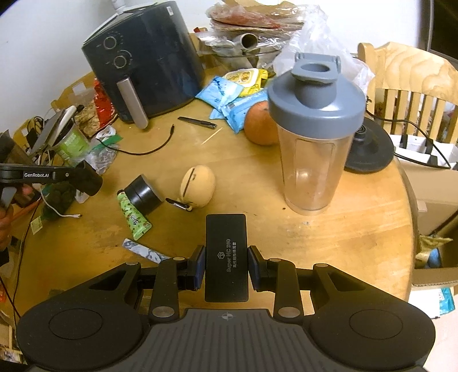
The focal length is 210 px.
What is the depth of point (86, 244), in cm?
28.9
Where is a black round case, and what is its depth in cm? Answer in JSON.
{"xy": [143, 195], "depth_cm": 27.9}
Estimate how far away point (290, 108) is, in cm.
15.0
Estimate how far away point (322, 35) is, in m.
0.316
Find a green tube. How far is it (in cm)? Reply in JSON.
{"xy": [133, 216], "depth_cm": 27.9}
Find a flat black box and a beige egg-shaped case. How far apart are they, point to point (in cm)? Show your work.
Flat black box: at (227, 255), depth ≈ 12.7 cm
Beige egg-shaped case: at (197, 186), depth ≈ 28.9 cm
Offset across the image ≈ 6.9 cm
Depth offset = 28.9 - 12.7 = 16.2 cm
Straight-line distance = √(offset across the image² + depth offset²) = √(6.9² + 16.2²) = 17.6 cm
